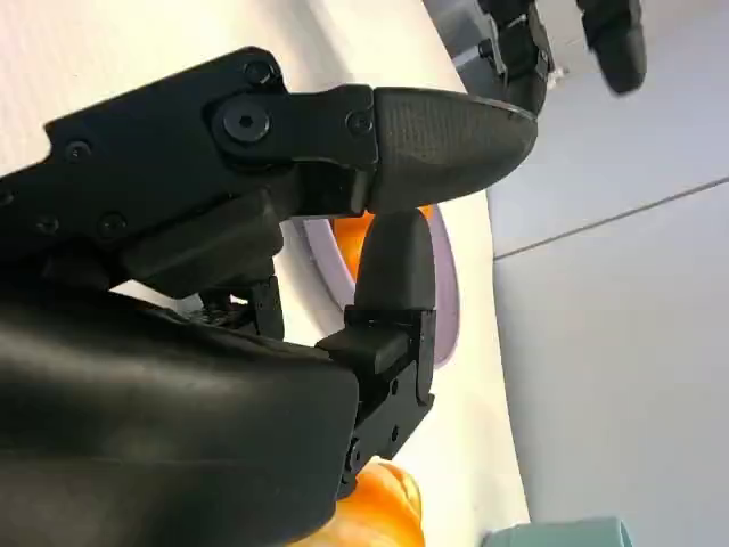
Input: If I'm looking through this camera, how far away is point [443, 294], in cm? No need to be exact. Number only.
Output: 35
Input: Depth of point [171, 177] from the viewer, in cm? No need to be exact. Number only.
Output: 6
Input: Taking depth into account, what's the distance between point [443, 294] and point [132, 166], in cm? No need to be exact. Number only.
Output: 31
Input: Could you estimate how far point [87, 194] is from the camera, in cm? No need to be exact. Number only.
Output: 6
